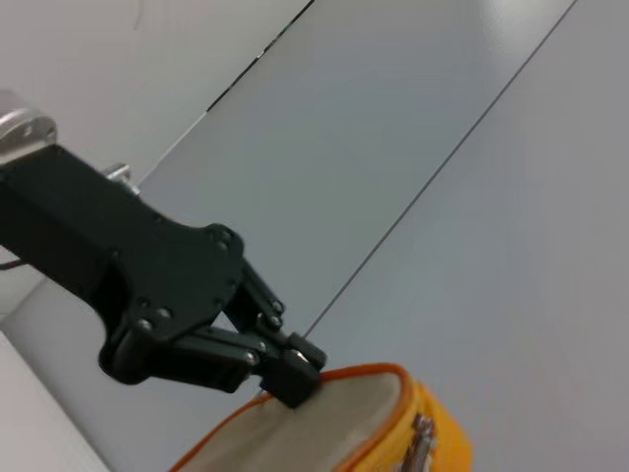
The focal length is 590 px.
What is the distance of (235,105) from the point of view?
2.804 ft

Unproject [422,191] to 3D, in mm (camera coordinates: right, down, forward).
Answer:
(112, -51, 659)

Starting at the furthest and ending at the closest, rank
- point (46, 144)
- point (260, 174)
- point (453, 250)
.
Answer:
point (260, 174), point (453, 250), point (46, 144)

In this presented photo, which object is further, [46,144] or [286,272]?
[286,272]

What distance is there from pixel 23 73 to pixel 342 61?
402 millimetres

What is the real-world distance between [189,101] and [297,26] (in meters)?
0.20

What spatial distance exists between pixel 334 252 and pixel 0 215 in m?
0.47

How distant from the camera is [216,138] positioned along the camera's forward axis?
0.84m

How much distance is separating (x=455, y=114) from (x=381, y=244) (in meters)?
0.18

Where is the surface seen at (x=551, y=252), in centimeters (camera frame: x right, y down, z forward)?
(21.9, 1.4, 57.0)

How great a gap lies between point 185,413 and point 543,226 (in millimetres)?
411

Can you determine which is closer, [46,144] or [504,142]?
[46,144]

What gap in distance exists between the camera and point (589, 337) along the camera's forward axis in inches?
20.42

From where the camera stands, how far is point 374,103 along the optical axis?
75.0 centimetres

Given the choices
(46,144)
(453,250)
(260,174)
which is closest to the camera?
(46,144)

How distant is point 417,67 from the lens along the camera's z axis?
75.4cm

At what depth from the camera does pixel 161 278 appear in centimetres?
20.4

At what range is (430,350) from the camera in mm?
563

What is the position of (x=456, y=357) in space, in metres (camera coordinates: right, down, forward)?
(0.125, 0.111, 0.551)

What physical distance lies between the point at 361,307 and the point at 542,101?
0.30 m

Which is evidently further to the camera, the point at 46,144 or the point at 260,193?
the point at 260,193

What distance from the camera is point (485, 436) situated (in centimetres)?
50.8

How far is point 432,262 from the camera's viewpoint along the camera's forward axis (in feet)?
2.00
